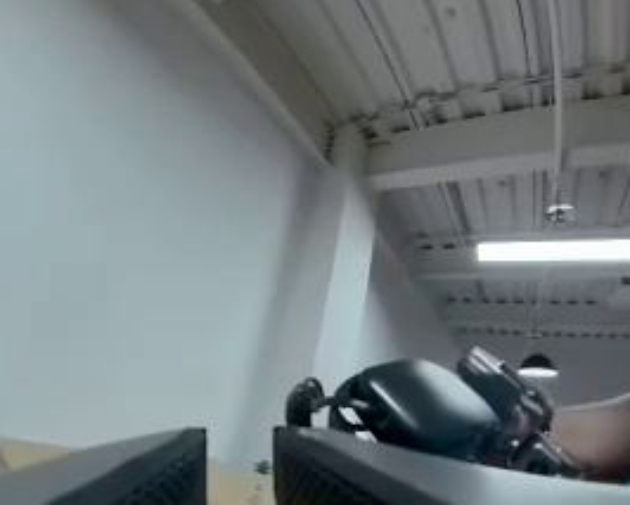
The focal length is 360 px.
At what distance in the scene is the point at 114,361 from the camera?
1029 millimetres

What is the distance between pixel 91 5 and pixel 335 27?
1.156m

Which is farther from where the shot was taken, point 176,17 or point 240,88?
point 240,88

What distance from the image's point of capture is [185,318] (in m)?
1.311

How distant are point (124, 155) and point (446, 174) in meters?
1.731

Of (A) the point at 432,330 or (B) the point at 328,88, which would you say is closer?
(B) the point at 328,88

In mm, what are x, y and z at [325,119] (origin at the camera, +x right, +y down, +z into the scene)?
(85, -822, 2187)

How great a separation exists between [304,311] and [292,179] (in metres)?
0.735

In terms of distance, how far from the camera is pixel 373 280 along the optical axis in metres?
2.937

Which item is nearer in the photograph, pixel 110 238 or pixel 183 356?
pixel 110 238

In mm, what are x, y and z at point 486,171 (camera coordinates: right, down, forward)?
(971, -445, 1990)

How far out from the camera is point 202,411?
1.365 m

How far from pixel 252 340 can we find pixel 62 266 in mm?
971

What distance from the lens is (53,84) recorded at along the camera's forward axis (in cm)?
85.6

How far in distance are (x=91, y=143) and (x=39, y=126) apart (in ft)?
0.591

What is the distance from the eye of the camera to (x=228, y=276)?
5.010ft

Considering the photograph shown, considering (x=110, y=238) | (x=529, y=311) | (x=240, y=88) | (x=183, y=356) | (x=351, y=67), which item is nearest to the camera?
(x=110, y=238)

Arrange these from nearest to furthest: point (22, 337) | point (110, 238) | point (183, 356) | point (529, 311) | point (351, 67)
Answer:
point (22, 337) < point (110, 238) < point (183, 356) < point (351, 67) < point (529, 311)

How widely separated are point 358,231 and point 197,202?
107.7 centimetres

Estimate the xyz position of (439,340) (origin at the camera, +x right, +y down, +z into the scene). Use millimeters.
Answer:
(1681, 1148, 4772)

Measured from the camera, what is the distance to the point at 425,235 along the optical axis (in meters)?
3.487

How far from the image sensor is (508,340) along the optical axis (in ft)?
16.996

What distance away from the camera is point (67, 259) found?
904 mm
